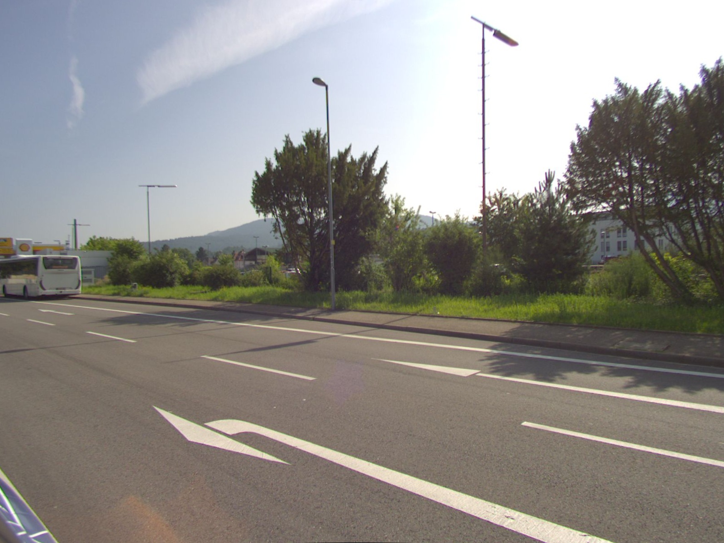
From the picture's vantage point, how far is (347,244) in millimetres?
20636

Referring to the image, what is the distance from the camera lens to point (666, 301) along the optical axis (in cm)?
1174

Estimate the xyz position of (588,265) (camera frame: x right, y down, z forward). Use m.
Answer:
(7.90, -0.20, 15.80)

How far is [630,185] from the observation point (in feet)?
38.3

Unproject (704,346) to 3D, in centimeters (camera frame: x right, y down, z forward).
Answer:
(577, 124, 763)

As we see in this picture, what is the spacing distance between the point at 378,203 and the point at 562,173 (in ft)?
31.8

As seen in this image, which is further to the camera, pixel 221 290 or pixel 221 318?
pixel 221 290

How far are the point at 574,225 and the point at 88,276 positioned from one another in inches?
1870

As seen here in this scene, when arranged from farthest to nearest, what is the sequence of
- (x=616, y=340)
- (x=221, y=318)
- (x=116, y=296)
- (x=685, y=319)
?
(x=116, y=296) → (x=221, y=318) → (x=685, y=319) → (x=616, y=340)

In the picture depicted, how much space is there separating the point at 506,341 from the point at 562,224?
25.3 ft

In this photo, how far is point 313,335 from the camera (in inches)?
434

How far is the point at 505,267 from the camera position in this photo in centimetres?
1632

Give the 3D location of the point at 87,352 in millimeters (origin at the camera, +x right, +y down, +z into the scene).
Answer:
(-5514, 1578, 9035)

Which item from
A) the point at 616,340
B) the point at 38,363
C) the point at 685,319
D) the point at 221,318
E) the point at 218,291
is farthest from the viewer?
the point at 218,291

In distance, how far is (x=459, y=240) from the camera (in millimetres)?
16821

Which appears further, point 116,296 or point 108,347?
point 116,296

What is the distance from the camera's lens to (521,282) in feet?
53.9

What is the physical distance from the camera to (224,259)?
4699 centimetres

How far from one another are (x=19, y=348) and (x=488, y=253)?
555 inches

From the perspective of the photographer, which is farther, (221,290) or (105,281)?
(105,281)

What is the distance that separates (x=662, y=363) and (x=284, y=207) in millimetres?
15268

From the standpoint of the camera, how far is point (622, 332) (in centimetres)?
922

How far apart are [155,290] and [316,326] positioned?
22.3 m
